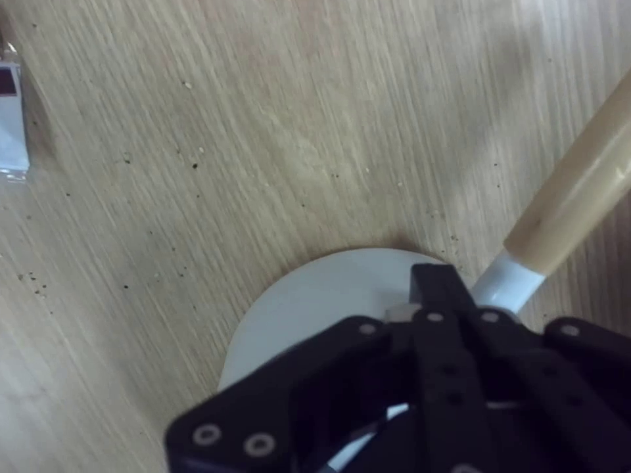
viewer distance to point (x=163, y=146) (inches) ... 9.3
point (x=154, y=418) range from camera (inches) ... 11.3
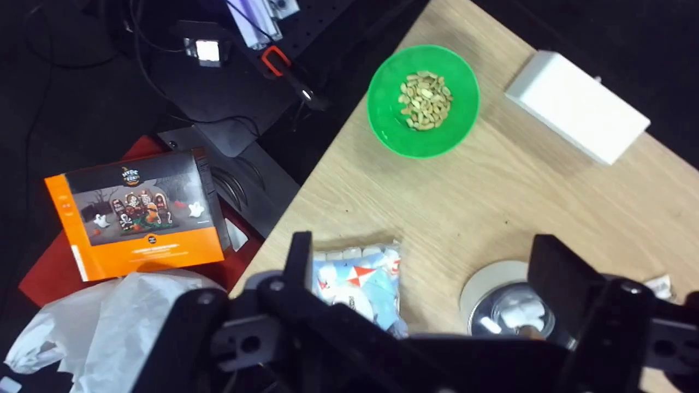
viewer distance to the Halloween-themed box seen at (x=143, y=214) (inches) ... 34.1
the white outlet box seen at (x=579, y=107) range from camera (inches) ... 22.1
